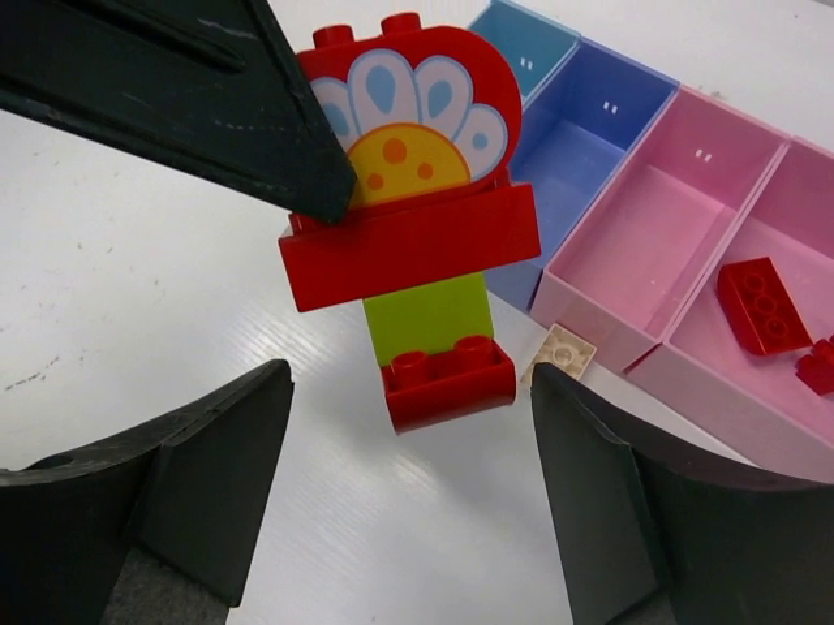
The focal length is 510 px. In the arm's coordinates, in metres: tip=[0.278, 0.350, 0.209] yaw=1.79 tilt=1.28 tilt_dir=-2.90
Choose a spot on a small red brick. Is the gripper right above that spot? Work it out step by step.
Small red brick: pixel (450, 378)
Where the gripper would land: (408, 374)
Gap right in the image ~ 0.013 m
Gap up in the image ~ -0.005 m
Image right, in the arm's axes = (cos(yaw), sin(yaw)) = (cos(1.79), sin(1.79)) = (-0.217, 0.976)
Image up, in the arm's axes = (-sin(yaw), cos(yaw)) = (-0.976, -0.217)
Move = gap right * image right + gap up * image up = 0.013 * (-0.217, 0.976) + (-0.005) * (-0.976, -0.217) = (0.002, 0.014) m
Goal = tip + move = (0.278, 0.350) + (0.002, 0.014) = (0.280, 0.364) m
Distance to move = sqrt(0.002**2 + 0.014**2) = 0.014 m
Lined up (within 0.02 m)? 0.014 < 0.02, so yes
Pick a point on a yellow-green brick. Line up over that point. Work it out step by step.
Yellow-green brick: pixel (430, 313)
Where the gripper would land: (408, 374)
Gap right in the image ~ 0.008 m
Gap up in the image ~ 0.010 m
Image right, in the arm's axes = (cos(yaw), sin(yaw)) = (cos(1.79), sin(1.79)) = (-0.217, 0.976)
Image up, in the arm's axes = (-sin(yaw), cos(yaw)) = (-0.976, -0.217)
Move = gap right * image right + gap up * image up = 0.008 * (-0.217, 0.976) + 0.010 * (-0.976, -0.217) = (-0.011, 0.006) m
Goal = tip + move = (0.278, 0.350) + (-0.011, 0.006) = (0.267, 0.356) m
Distance to move = sqrt((-0.011)**2 + 0.006**2) = 0.013 m
Already lined up (within 0.02 m)? 0.013 < 0.02, so yes
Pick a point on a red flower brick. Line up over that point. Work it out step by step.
Red flower brick: pixel (411, 117)
Where the gripper would land: (408, 374)
Gap right in the image ~ 0.006 m
Gap up in the image ~ 0.046 m
Image right, in the arm's axes = (cos(yaw), sin(yaw)) = (cos(1.79), sin(1.79)) = (-0.217, 0.976)
Image up, in the arm's axes = (-sin(yaw), cos(yaw)) = (-0.976, -0.217)
Move = gap right * image right + gap up * image up = 0.006 * (-0.217, 0.976) + 0.046 * (-0.976, -0.217) = (-0.046, -0.004) m
Goal = tip + move = (0.278, 0.350) + (-0.046, -0.004) = (0.232, 0.346) m
Distance to move = sqrt((-0.046)**2 + (-0.004)**2) = 0.046 m
Already lined up (within 0.02 m)? 0.046 >= 0.02, so no
